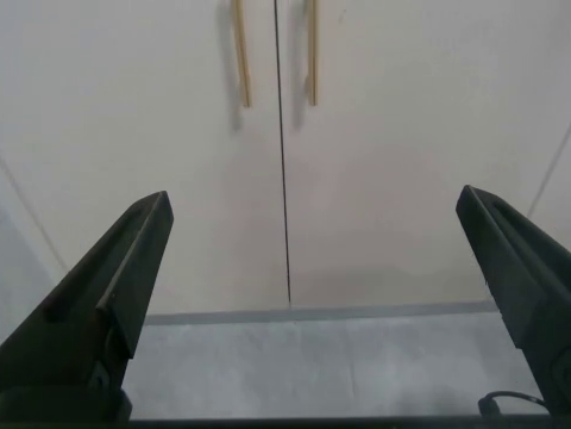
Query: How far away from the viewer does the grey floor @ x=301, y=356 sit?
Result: 85.4 cm
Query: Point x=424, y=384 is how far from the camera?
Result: 78.9 cm
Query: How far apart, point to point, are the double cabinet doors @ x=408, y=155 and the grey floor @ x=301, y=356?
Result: 51.4 cm
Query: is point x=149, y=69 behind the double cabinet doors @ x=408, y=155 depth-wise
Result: no
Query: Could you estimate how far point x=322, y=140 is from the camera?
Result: 55.1 cm
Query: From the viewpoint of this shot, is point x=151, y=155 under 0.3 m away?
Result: no
